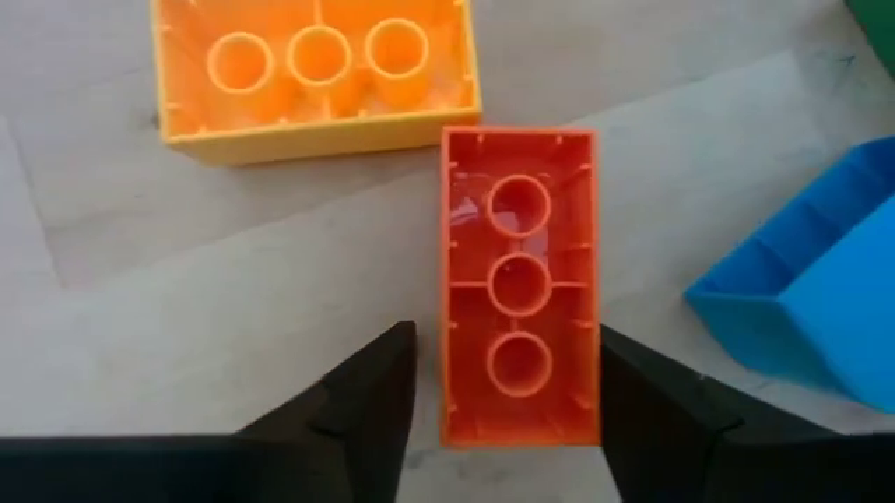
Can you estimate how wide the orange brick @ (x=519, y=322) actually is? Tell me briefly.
The orange brick @ (x=519, y=322) is roughly 2.8 centimetres across.

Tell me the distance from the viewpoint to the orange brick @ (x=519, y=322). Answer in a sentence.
The photo places the orange brick @ (x=519, y=322) at a depth of 8.8 centimetres.

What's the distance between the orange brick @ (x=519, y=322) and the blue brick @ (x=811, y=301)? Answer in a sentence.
The direct distance between the orange brick @ (x=519, y=322) and the blue brick @ (x=811, y=301) works out to 5.5 centimetres.

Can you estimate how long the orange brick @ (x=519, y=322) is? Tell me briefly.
End to end, the orange brick @ (x=519, y=322) spans about 5.8 centimetres.

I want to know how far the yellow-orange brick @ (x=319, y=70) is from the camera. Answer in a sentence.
Relative to the camera, the yellow-orange brick @ (x=319, y=70) sits at a depth of 8.9 centimetres.

